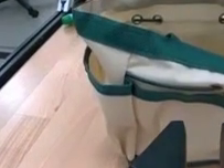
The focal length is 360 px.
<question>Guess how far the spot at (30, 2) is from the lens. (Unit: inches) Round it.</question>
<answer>111</answer>
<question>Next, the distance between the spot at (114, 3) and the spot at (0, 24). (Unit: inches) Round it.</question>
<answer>95</answer>
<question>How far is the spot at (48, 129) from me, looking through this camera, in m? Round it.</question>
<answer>0.40</answer>
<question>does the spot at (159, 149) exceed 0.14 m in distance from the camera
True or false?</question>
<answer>false</answer>
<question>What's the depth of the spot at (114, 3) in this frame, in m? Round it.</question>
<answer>0.32</answer>
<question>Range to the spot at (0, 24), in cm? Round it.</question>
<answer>260</answer>
